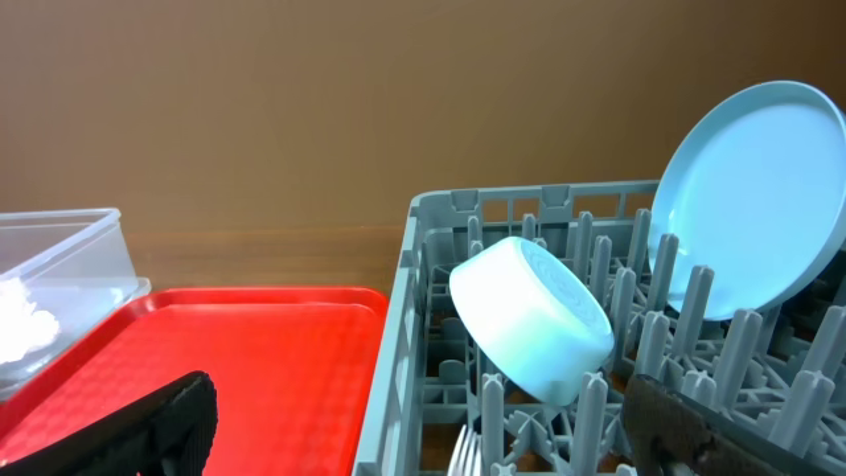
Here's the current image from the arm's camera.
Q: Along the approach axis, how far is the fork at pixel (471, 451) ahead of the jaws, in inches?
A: 3.9 in.
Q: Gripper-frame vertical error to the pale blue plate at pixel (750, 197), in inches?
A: Down 1.8 in.
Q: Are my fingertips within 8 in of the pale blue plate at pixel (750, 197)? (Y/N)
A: N.
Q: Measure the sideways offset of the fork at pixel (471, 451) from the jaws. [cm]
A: Right 2.9 cm.
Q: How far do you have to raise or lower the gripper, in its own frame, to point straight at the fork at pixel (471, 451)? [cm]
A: Down 14.3 cm.
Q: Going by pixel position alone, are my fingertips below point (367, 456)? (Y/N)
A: N.
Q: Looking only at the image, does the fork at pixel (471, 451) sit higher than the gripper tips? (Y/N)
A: N.
